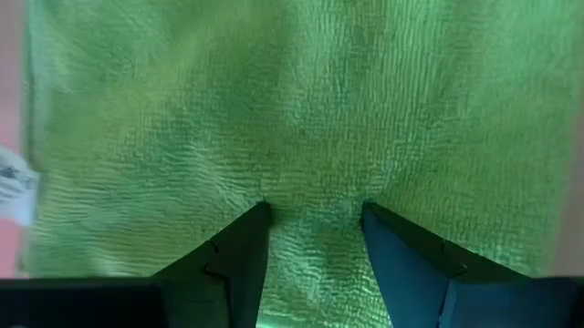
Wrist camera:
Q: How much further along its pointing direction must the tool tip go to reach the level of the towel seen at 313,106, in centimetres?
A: 1.2 centimetres.
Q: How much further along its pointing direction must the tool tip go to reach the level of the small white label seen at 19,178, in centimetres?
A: 1.9 centimetres.
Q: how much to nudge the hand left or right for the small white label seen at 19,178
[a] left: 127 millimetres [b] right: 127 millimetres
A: a
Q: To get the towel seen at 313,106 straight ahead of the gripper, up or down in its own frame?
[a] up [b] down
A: a
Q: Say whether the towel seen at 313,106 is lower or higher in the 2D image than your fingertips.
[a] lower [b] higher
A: b
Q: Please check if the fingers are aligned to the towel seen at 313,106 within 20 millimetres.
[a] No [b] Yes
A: a
